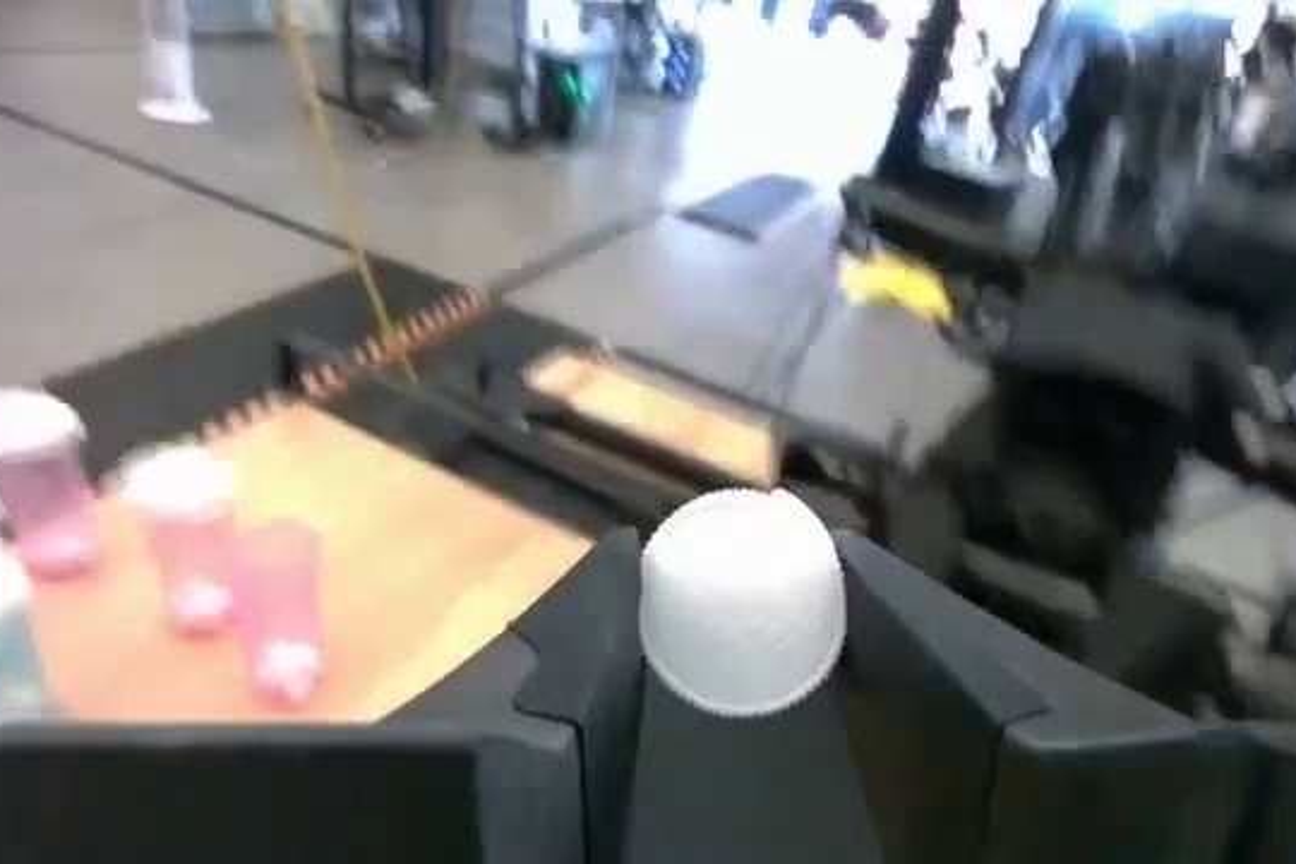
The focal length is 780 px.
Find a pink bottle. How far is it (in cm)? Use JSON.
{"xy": [22, 428], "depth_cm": 24.6}
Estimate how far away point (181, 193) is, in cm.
303.6
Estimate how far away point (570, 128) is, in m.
4.573
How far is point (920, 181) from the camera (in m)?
0.991
